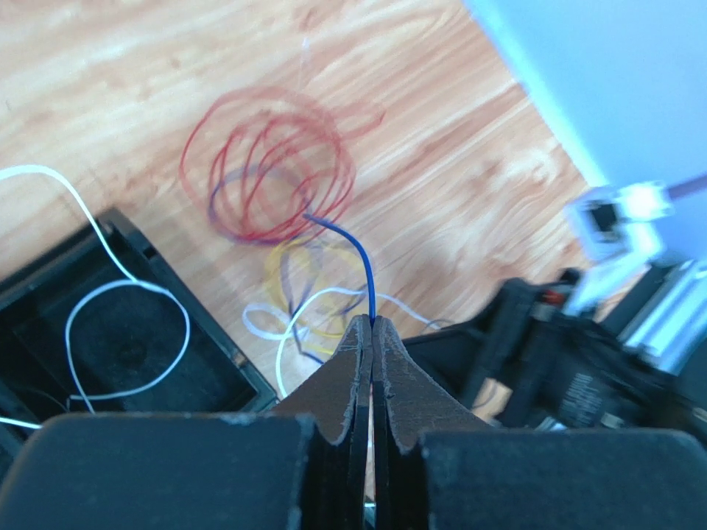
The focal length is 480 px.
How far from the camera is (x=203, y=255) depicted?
398 mm

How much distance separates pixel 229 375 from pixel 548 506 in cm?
37.6

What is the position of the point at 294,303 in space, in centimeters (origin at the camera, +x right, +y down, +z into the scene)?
(-5.0, 3.3, 41.2)

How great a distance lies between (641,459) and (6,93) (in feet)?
1.539

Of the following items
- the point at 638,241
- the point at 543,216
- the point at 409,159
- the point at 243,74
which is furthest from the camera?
the point at 543,216

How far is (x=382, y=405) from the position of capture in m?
0.081

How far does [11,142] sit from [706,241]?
0.686 metres

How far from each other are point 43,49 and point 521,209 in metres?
0.448

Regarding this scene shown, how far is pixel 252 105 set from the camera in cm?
42.8

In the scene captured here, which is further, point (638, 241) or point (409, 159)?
point (409, 159)

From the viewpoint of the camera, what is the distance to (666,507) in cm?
2.8

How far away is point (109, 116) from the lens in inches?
15.49

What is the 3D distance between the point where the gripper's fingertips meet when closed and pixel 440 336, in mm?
144

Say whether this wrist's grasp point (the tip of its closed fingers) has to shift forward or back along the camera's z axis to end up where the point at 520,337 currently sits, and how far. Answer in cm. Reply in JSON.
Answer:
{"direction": "forward", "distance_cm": 10.3}

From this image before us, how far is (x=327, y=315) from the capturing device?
41.9cm

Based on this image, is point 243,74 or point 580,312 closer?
point 580,312

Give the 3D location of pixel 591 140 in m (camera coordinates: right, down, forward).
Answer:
(0.288, -0.150, 0.564)

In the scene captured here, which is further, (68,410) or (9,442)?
(68,410)

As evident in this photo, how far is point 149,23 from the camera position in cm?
41.3

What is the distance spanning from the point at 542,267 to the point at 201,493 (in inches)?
19.85

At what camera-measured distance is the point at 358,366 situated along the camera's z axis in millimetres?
100

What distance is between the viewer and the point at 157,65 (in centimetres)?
41.0

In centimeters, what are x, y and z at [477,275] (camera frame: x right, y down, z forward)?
(12.3, 1.1, 46.6)

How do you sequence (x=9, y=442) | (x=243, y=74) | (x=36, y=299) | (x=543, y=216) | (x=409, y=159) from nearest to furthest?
(x=9, y=442), (x=36, y=299), (x=243, y=74), (x=409, y=159), (x=543, y=216)

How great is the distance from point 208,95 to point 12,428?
28.7 centimetres

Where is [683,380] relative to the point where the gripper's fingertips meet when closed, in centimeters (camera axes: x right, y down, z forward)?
(11.9, 2.3, 2.4)

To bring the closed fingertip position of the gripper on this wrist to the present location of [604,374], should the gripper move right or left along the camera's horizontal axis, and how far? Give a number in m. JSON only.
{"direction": "right", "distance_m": 0.123}
